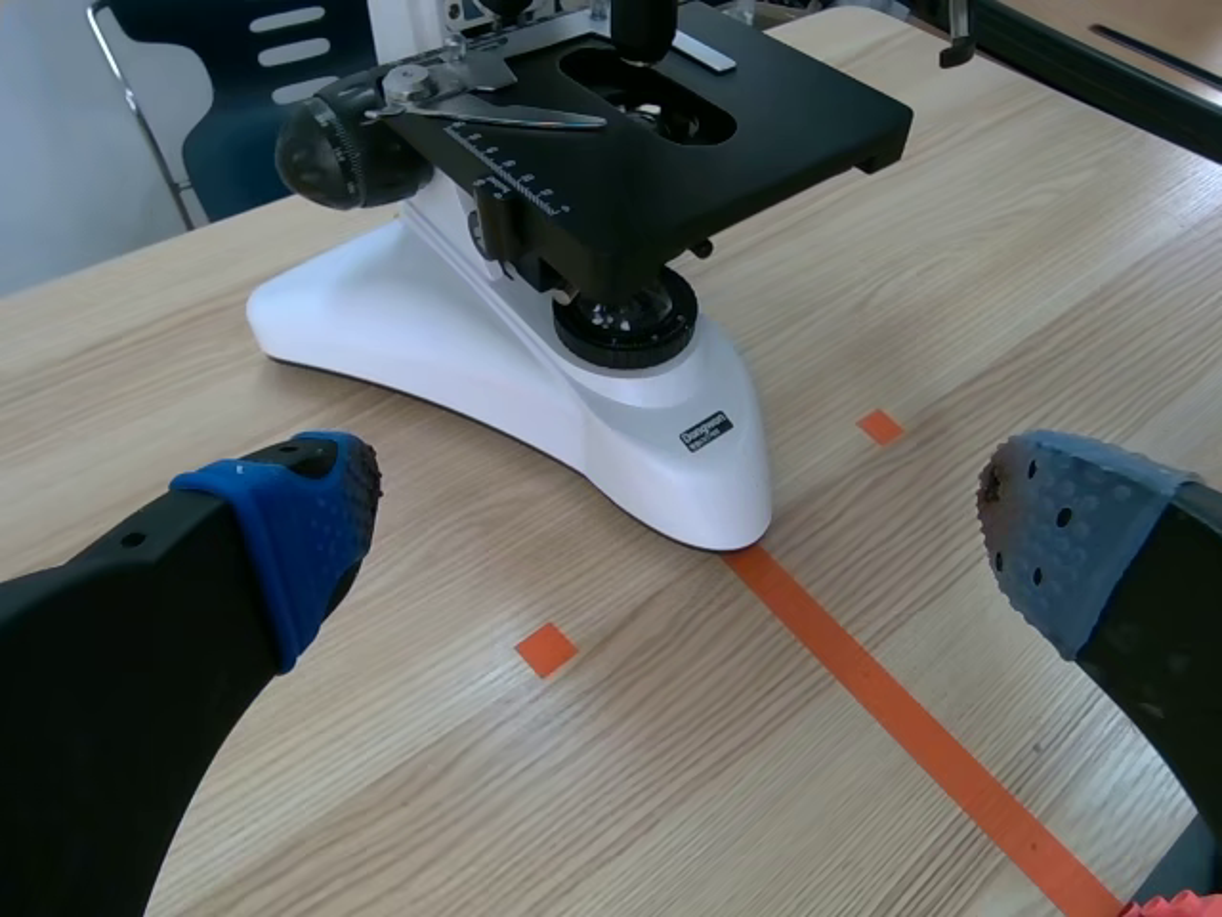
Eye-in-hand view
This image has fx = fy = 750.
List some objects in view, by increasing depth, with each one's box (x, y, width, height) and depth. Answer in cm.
1. orange tape strip: [726, 546, 397, 371]; 27.5 cm
2. small orange tape square: [517, 623, 60, 55]; 32.2 cm
3. small orange tape square: [857, 411, 46, 36]; 40.6 cm
4. dark blue chair: [88, 0, 288, 227]; 110.1 cm

